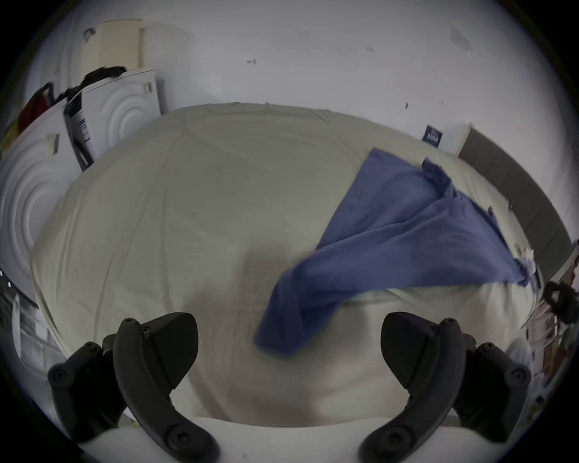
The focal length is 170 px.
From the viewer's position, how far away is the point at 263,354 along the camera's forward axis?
4.21 inches

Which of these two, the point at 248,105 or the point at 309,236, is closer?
the point at 309,236

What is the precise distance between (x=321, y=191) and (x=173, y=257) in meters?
0.19

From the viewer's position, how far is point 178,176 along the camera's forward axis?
23.7 centimetres

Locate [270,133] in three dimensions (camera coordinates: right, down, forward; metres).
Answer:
(-0.045, -0.226, 0.350)

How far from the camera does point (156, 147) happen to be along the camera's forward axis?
1.078 feet

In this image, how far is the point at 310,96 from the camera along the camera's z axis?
78.4 cm

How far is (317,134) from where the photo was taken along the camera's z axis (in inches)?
14.44

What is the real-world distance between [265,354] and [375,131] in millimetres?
634

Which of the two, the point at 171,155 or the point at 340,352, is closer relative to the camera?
the point at 340,352

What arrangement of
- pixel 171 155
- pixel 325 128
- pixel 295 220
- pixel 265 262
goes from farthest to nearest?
1. pixel 325 128
2. pixel 171 155
3. pixel 295 220
4. pixel 265 262

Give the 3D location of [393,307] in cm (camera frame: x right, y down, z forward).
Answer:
(9.2, 6.6, 12.4)

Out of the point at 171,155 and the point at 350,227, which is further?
the point at 171,155

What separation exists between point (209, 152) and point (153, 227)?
0.606ft

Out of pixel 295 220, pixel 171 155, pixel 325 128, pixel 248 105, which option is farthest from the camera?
pixel 248 105

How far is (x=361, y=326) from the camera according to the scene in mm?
118

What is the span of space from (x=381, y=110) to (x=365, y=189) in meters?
1.04

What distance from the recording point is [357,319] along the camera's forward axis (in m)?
0.12

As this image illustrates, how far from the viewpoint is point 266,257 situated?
0.16m

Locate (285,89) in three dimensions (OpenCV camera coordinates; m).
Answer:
(-0.023, -0.817, 0.756)

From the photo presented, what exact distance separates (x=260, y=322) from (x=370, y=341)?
0.308 feet

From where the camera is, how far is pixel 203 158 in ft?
0.89

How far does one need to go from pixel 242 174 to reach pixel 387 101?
3.692 feet
